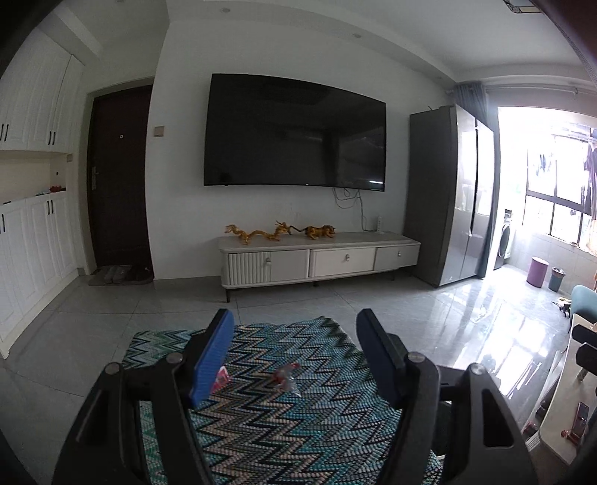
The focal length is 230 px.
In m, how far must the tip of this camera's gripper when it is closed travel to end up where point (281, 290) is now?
1.713

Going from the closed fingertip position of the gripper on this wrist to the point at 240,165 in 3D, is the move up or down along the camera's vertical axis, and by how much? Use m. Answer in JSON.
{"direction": "up", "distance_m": 0.660}

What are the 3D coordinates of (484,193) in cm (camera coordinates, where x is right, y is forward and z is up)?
(201.8, 177.3, 62.2)

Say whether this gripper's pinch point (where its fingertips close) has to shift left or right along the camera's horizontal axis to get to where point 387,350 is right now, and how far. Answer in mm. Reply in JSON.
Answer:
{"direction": "right", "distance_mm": 38}

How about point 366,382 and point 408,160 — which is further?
point 408,160

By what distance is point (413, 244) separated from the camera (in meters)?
2.019

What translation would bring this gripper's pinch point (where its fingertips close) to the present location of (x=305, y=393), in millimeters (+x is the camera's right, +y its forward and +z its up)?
(21, 263, -249)

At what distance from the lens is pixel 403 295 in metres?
1.781

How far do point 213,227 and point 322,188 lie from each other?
3.122ft

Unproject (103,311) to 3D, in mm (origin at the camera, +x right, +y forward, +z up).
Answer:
(-1444, 1230, -455)

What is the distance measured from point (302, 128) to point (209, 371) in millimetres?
1839

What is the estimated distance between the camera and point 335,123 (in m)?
1.676

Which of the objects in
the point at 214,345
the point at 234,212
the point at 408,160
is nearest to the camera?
the point at 214,345

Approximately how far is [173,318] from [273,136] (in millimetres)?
1482

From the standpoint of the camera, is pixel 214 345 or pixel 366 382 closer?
pixel 214 345

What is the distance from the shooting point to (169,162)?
56.78 inches

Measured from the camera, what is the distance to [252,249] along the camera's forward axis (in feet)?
5.044

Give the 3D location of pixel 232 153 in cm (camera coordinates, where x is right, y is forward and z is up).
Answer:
(-45.7, 151.4, 70.9)

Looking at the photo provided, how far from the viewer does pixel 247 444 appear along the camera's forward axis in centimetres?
27.2

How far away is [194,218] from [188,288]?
0.575 meters

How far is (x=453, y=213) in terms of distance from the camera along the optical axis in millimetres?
1661

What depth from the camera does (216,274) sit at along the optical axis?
5.924 ft

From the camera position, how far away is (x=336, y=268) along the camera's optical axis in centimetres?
180.7

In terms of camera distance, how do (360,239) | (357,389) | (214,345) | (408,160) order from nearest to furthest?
(214,345), (357,389), (360,239), (408,160)

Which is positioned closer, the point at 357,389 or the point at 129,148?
the point at 357,389

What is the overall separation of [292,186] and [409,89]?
1.815m

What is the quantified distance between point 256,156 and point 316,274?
1.003 metres
